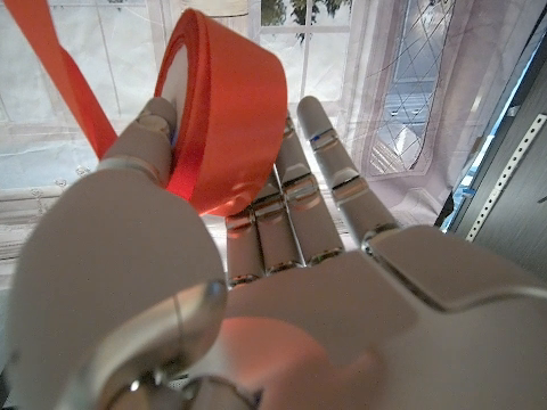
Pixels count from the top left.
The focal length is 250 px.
Checking the roll @ (x=219, y=107) against point (x=132, y=57), the one with less depth is the roll @ (x=219, y=107).
Point (x=389, y=256) lies at roughly 7.6 cm from the camera.
Of point (x=311, y=240) and point (x=164, y=37), nearest the camera position is point (x=311, y=240).
